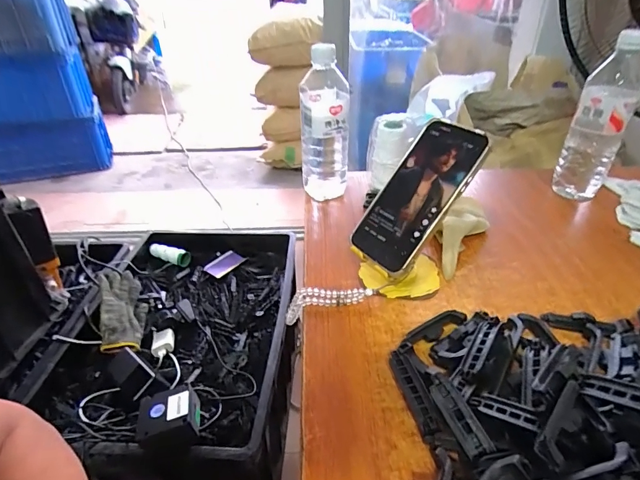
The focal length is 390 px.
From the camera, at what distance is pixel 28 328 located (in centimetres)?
74.2

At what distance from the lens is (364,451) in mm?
294

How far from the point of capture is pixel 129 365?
71.2cm

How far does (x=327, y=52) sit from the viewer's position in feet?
1.657

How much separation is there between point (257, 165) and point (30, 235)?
4.473 feet

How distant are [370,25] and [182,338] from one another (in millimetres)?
2496

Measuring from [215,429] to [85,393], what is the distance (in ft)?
0.858

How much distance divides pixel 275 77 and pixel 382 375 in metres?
1.767

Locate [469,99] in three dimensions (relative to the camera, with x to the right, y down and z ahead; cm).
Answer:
(35.5, -33.4, 93.0)

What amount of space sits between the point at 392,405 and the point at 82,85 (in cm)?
232.1

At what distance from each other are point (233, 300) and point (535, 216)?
2.137 ft

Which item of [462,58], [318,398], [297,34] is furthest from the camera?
[297,34]

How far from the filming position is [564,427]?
253 millimetres

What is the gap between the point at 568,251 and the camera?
1.655 ft

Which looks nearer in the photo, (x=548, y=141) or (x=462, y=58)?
(x=548, y=141)

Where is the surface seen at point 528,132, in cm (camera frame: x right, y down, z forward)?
(51.1, -26.4, 95.8)

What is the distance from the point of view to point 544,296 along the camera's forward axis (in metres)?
0.426

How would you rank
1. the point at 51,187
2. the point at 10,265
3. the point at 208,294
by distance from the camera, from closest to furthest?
the point at 10,265 < the point at 208,294 < the point at 51,187

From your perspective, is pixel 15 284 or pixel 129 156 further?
pixel 129 156

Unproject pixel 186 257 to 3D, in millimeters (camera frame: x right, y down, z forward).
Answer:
(-348, 46, 1022)

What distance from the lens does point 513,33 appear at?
1548mm

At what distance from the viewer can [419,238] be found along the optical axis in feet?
1.290

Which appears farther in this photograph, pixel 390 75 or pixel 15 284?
pixel 390 75
